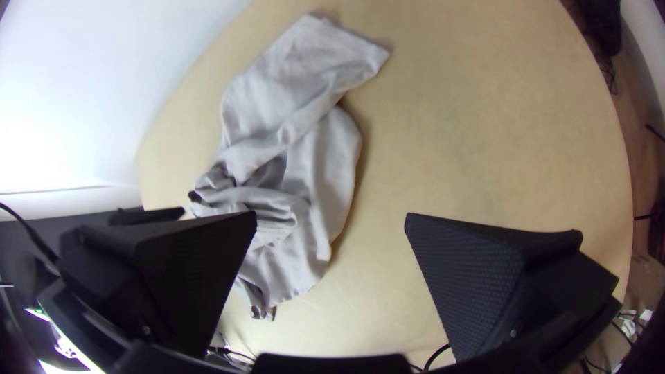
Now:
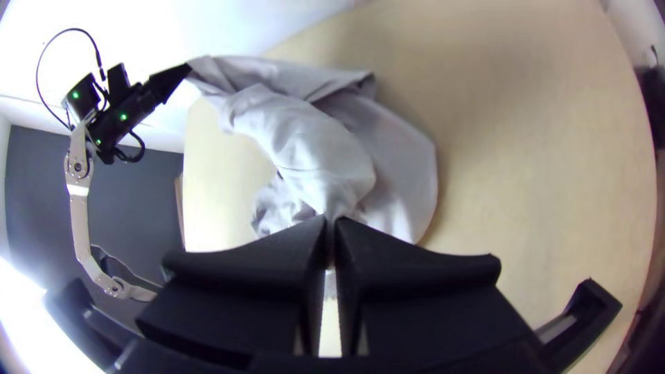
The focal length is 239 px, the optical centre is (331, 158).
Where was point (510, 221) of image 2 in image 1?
[422, 172]
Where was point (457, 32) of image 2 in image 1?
[322, 10]
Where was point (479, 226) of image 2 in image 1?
[389, 188]
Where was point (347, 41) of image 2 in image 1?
[234, 55]
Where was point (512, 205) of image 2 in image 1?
[418, 154]
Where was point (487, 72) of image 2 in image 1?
[355, 35]
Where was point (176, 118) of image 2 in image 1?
[129, 173]
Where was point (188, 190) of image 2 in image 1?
hidden
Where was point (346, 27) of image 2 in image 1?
[232, 42]
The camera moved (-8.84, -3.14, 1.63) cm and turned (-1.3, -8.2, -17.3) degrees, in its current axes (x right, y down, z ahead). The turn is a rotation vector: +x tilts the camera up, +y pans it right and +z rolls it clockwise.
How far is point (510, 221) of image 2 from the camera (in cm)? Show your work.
In image 1: (422, 172)
Lens distortion: too large to triangulate
Depth by eye ≈ 21.7 cm
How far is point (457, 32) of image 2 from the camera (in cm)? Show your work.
In image 1: (322, 10)
Lens distortion: too large to triangulate
Depth by eye ≈ 27.8 cm
